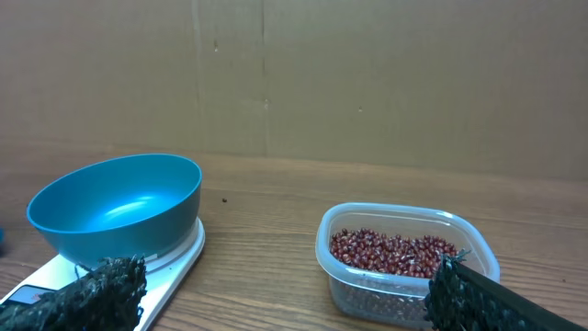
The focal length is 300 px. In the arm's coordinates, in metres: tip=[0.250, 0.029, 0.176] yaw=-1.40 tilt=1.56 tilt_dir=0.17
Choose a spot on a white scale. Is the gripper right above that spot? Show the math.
White scale: at (168, 268)
Going straight down, the gripper lands: below the picture
Offset right in the picture ≈ -0.133 m
Offset up in the picture ≈ 0.170 m
Picture right, in the arm's axes = (cos(yaw), sin(yaw)) = (cos(-1.40), sin(-1.40)) = (0.170, -0.985)
Picture up, in the arm's axes = (-sin(yaw), cos(yaw)) = (0.985, 0.170)
Move = offset right × picture right + offset up × picture up = -0.133 × (0.170, -0.985) + 0.170 × (0.985, 0.170) = (0.145, 0.160) m
Target = tip + move = (0.250, 0.029) + (0.145, 0.160) = (0.395, 0.189) m
Length of the move = √(0.145² + 0.160²) = 0.216 m
Lined up (within 0.02 m)? 0.216 ≥ 0.02, so no
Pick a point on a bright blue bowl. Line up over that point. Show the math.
Bright blue bowl: at (115, 211)
Going straight down, the gripper lands: below the picture
Offset right in the picture ≈ -0.227 m
Offset up in the picture ≈ 0.244 m
Picture right, in the arm's axes = (cos(yaw), sin(yaw)) = (cos(-1.40), sin(-1.40)) = (0.170, -0.985)
Picture up, in the arm's axes = (-sin(yaw), cos(yaw)) = (0.985, 0.170)
Move = offset right × picture right + offset up × picture up = -0.227 × (0.170, -0.985) + 0.244 × (0.985, 0.170) = (0.202, 0.265) m
Target = tip + move = (0.250, 0.029) + (0.202, 0.265) = (0.452, 0.294) m
Length of the move = √(0.202² + 0.265²) = 0.333 m
Lined up before the move (within 0.02 m)? 0.333 ≥ 0.02, so no
